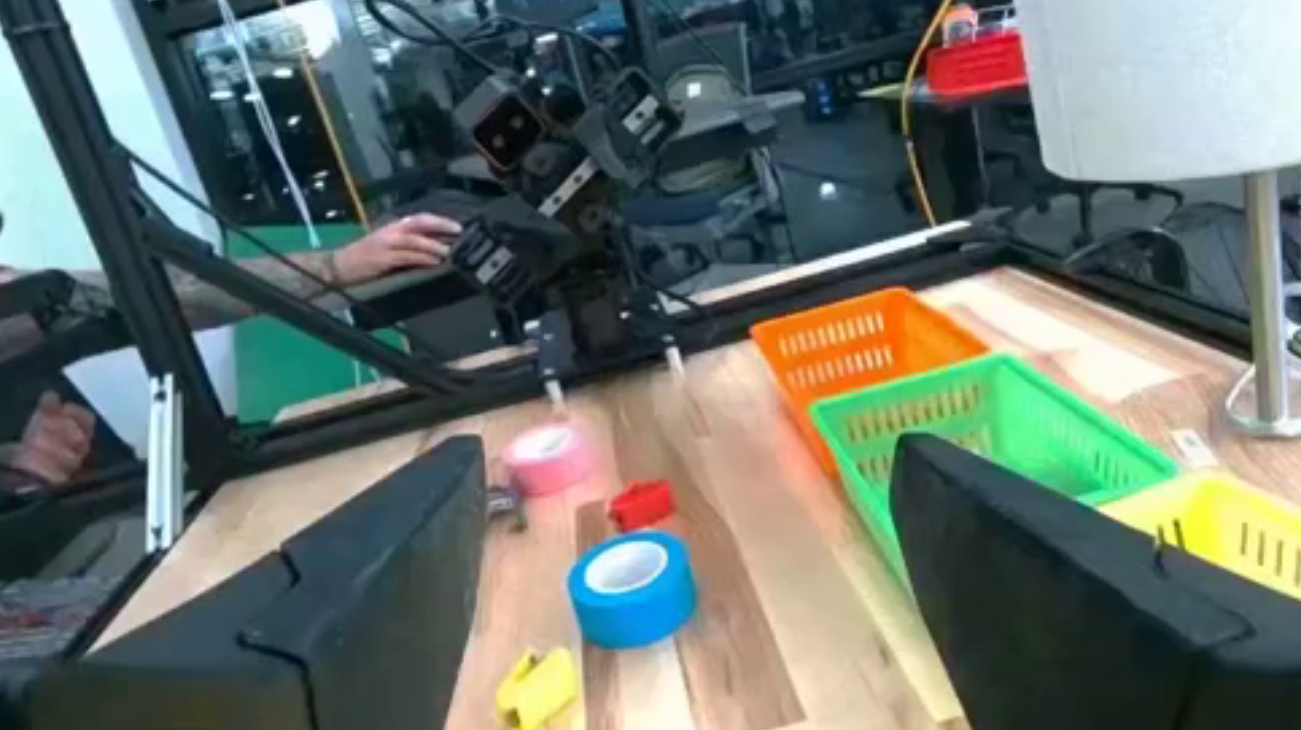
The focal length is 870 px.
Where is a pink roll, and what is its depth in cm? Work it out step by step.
Position in the image: (545, 456)
Opposite edges: (514, 473), (585, 442)
Apparent size = √((585 - 514)² + (473 - 442)²) = 77 px
Actual size ≈ 5.2 cm
Depth = focal length × actual size / apparent size = 870 × 5.2 / 77 = 58.8 cm
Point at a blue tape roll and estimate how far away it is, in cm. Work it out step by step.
Position in the image: (631, 577)
Opposite edges: (575, 605), (690, 576)
Apparent size = √((690 - 575)² + (605 - 576)²) = 119 px
Actual size ≈ 5.6 cm
Depth = focal length × actual size / apparent size = 870 × 5.6 / 119 = 40.9 cm
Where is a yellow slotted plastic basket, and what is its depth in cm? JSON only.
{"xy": [1205, 510], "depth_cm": 31.8}
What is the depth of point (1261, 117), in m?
0.282
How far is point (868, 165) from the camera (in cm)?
361.1
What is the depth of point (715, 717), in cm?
35.3
